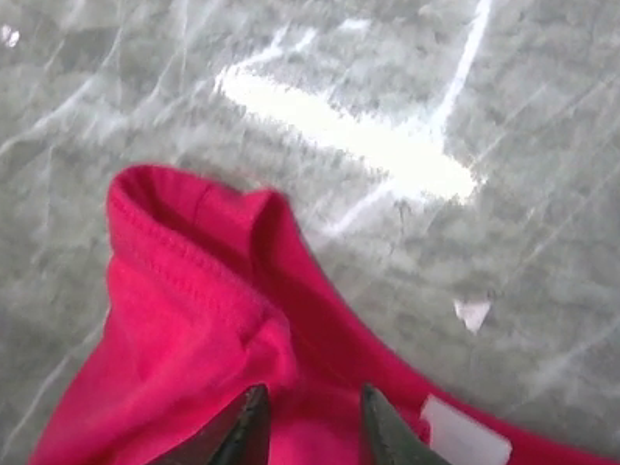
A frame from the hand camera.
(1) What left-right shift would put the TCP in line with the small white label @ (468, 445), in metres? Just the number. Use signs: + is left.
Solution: -0.041
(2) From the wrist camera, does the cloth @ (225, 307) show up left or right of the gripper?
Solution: left
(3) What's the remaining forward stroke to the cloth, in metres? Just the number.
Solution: 0.024
